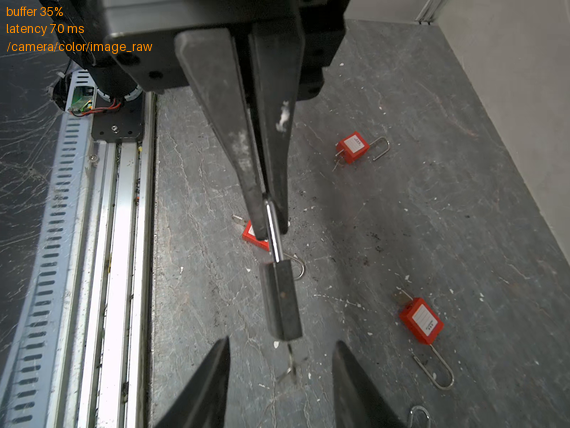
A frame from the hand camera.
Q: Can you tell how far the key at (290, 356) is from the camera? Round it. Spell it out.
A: Thirty-one centimetres
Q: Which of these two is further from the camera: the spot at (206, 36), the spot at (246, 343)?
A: The spot at (246, 343)
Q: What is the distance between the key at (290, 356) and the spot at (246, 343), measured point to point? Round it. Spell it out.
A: Six centimetres
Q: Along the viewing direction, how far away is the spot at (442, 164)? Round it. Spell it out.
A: Forty-eight centimetres
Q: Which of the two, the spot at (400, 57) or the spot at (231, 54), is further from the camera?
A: The spot at (400, 57)
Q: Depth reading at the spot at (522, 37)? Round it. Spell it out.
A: Fifty-one centimetres
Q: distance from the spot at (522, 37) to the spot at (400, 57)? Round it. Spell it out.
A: Twenty-three centimetres
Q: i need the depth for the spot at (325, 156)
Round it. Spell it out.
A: Forty-four centimetres
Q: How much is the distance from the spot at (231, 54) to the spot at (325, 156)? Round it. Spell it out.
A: Thirty-seven centimetres
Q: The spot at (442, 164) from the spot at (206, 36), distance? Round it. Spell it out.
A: Fifty-two centimetres
